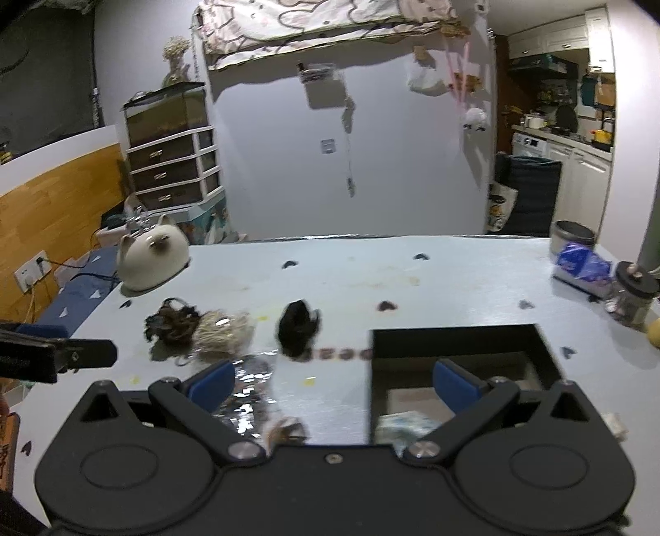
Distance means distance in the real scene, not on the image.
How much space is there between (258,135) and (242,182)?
0.217m

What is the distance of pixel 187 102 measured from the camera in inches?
34.61

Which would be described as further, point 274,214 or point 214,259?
point 274,214

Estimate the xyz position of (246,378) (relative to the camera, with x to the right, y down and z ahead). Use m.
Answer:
(-0.106, 0.108, 0.341)

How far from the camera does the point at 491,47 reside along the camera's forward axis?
0.805m

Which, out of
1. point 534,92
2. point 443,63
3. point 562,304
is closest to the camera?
point 562,304

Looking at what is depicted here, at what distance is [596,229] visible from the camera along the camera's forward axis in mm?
1490

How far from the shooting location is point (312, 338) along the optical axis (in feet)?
1.359

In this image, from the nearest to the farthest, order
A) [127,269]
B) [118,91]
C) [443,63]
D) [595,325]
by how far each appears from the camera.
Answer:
[595,325], [127,269], [443,63], [118,91]

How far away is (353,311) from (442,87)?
0.983m

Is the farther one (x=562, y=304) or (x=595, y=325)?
(x=562, y=304)

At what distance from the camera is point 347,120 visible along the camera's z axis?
1051 millimetres

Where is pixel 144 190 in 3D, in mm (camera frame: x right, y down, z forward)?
(-771, -385, 1011)

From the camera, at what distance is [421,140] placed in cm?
105.9

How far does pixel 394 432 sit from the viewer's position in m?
0.241

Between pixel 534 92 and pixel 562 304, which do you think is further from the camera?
pixel 534 92

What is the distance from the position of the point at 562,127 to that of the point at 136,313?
127.34 inches

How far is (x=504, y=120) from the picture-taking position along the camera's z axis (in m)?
2.539

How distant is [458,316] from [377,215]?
89.0cm

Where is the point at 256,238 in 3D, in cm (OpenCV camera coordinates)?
(-36.3, -21.8, 135.3)

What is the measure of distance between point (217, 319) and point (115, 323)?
253 mm

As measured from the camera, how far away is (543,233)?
1253 mm

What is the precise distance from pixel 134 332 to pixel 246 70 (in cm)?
104.9
